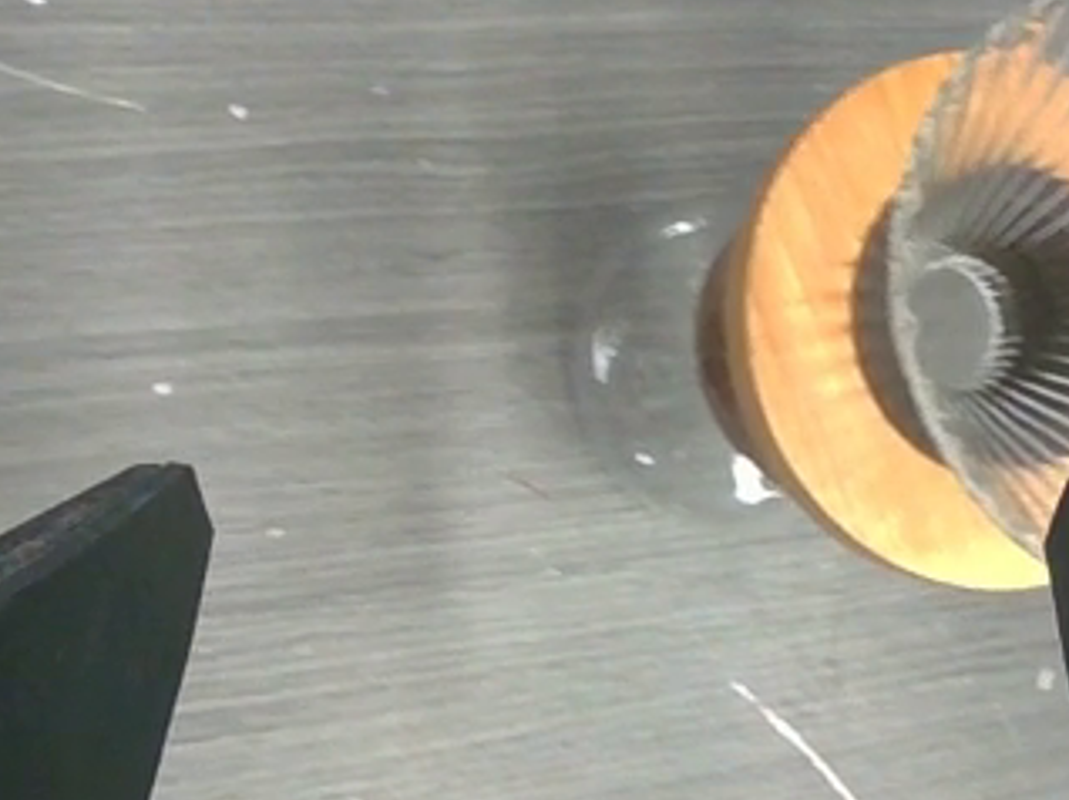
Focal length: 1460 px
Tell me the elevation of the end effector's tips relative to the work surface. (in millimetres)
~235 mm
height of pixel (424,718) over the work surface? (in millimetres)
~0 mm
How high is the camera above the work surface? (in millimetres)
~380 mm
